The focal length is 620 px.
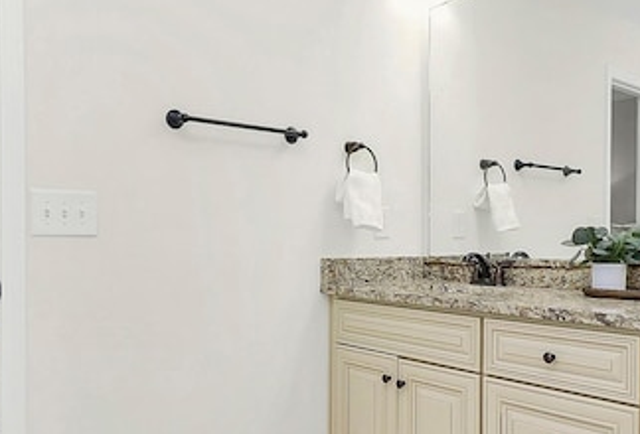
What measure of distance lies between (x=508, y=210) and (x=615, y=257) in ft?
1.83

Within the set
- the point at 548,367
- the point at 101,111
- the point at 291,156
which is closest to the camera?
the point at 548,367

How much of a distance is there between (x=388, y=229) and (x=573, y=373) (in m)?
1.11

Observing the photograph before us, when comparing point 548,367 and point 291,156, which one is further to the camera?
point 291,156

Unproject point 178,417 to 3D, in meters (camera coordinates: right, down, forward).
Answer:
(-0.44, 0.63, 1.94)

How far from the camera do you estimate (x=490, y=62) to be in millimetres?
2452

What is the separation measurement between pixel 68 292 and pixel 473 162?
157cm

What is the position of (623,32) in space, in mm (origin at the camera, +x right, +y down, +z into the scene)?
(1006, -608, 2024)

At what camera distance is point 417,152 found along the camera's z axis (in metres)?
2.57

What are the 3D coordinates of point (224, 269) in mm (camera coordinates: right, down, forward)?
(-312, 176, 2039)

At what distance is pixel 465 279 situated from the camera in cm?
242

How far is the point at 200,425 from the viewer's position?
1981mm

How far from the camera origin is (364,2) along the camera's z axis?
2425 millimetres

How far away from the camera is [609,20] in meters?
2.06

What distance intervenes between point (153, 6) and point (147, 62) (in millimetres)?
172

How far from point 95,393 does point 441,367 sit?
1.02m

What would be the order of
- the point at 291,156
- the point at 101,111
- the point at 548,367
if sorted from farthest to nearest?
1. the point at 291,156
2. the point at 101,111
3. the point at 548,367

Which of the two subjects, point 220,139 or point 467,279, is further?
point 467,279

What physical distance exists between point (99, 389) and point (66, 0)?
110cm

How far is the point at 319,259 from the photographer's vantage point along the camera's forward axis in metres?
2.27

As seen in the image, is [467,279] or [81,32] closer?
[81,32]

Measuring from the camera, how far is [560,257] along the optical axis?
85.1 inches

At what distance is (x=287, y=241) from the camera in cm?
219
